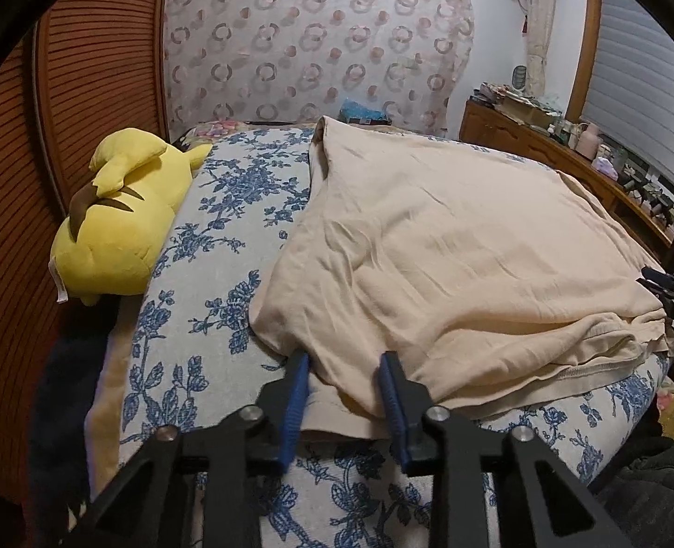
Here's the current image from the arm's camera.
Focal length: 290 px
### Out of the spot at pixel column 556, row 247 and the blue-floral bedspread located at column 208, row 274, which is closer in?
the blue-floral bedspread located at column 208, row 274

